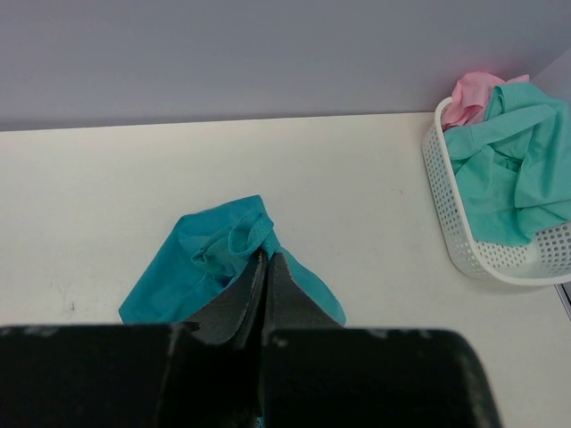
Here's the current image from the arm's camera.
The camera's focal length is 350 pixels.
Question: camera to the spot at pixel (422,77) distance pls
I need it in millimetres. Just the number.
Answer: 621

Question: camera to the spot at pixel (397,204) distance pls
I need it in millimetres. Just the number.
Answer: 638

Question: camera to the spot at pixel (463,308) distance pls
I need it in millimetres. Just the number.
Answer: 595

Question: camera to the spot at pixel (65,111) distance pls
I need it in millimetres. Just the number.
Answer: 521

